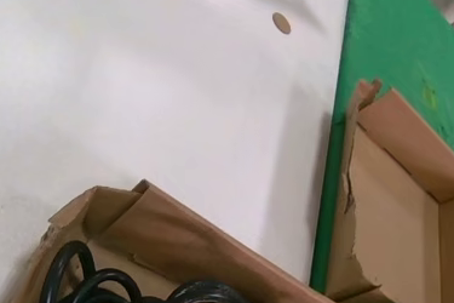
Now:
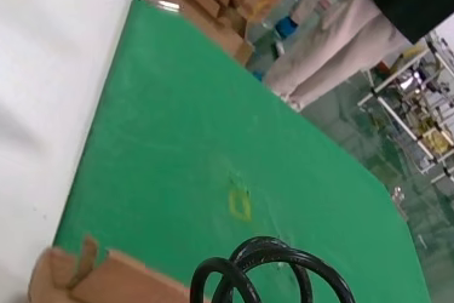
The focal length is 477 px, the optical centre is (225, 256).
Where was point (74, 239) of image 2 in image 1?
[347, 89]
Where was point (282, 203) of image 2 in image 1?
out of view
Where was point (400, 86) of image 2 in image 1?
out of view
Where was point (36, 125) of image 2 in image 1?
[321, 16]
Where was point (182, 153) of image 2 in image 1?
[395, 53]
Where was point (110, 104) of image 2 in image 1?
[355, 11]
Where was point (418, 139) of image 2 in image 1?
out of view
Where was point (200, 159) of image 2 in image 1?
[405, 60]
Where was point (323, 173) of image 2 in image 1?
out of view
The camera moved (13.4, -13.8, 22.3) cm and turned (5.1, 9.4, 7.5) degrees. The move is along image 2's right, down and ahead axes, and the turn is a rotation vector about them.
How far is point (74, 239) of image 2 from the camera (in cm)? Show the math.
In image 1: (347, 89)
Lens distortion: small
With the camera's turn undone = (347, 89) rotated by (-5.1, -9.4, -7.5) degrees = (246, 130)
Shift in x = 246 - 74 = 172 px
Pixels from centre = 246 - 225 = 21 px
Depth = (focal length · move right - pixels from centre · move ahead) / shift = (477 · 13.4 - 21 · 22.3) / 172 = (6391.8 - 468.3) / 172 = 5923.5 / 172 = 34.4 cm
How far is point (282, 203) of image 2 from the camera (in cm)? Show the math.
In image 1: out of view, so can't triangulate
Estimated depth ≈ 58.3 cm
